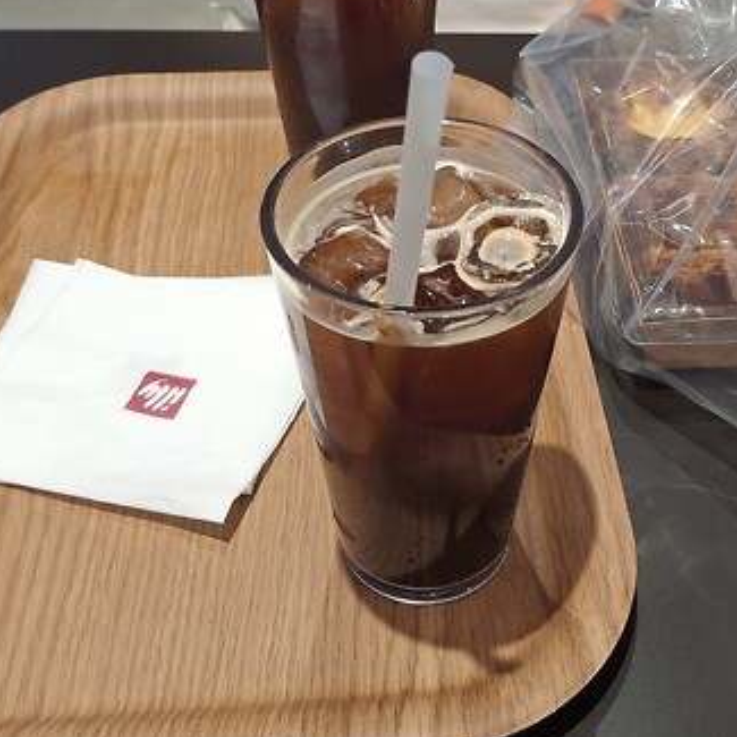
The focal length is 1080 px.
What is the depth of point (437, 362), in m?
0.312
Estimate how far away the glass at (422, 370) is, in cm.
35.6
